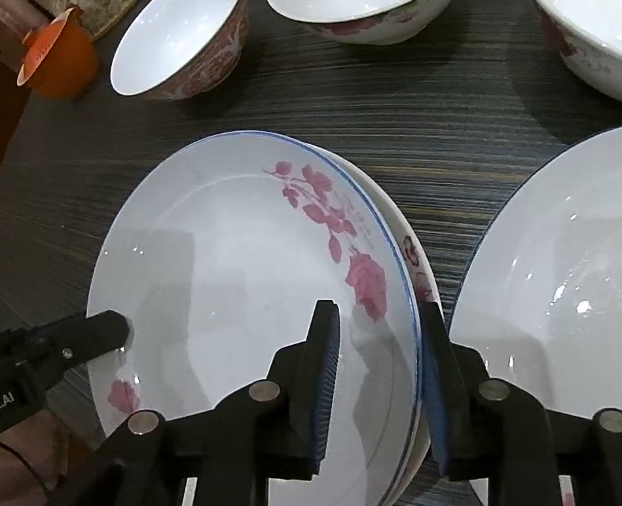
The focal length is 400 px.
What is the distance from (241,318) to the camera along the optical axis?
182mm

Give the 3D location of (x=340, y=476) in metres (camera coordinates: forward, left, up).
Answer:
(0.133, -0.008, -0.082)

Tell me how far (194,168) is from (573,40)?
0.530 ft

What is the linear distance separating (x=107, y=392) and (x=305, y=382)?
0.142m

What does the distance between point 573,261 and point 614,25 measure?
0.117m

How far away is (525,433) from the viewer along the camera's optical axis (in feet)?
0.203

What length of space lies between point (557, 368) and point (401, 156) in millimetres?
112

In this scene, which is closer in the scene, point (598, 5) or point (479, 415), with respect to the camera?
point (479, 415)

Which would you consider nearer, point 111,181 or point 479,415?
point 479,415

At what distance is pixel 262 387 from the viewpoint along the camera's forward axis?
85 millimetres

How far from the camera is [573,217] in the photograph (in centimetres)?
11.8

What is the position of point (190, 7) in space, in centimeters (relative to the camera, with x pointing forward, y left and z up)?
(23.4, 9.0, 16.4)

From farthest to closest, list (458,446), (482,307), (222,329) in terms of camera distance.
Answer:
(222,329) → (482,307) → (458,446)

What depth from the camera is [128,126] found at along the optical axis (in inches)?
11.03

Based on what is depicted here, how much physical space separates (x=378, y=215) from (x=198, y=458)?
92 millimetres

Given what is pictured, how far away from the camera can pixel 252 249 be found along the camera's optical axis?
18.0 centimetres

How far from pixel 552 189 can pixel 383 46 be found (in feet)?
0.417

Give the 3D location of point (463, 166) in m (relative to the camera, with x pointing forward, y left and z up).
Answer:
(0.160, -0.064, 0.036)

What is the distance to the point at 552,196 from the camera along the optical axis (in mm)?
117

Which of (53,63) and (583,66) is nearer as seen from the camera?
(583,66)

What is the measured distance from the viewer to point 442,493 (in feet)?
0.432

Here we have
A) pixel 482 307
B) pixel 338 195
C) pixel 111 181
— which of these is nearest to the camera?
pixel 482 307

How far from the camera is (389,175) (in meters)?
0.174
